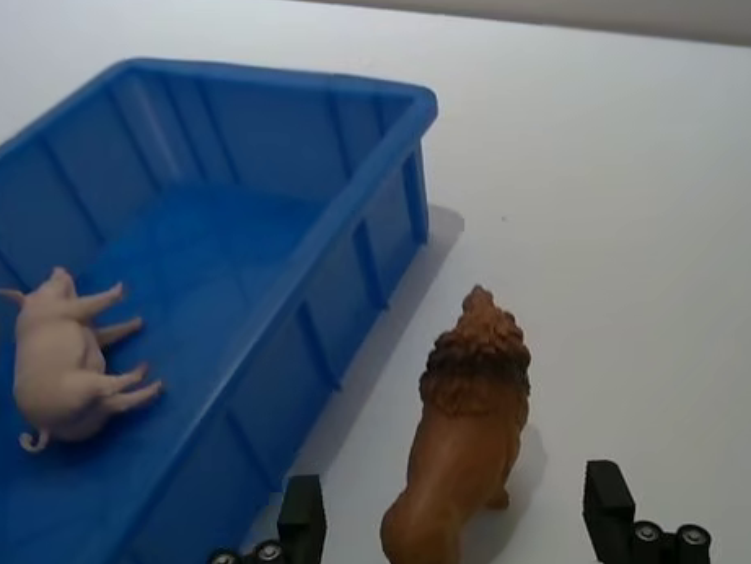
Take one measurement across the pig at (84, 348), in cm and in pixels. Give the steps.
Real span: about 5.5 cm
Endpoints: (14, 372), (133, 333)
Span in pixels = sqrt((133 - 14)^2 + (372 - 333)^2) = 125 px
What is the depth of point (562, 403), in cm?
25.2
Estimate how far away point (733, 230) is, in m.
0.31
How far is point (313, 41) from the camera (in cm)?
48.5
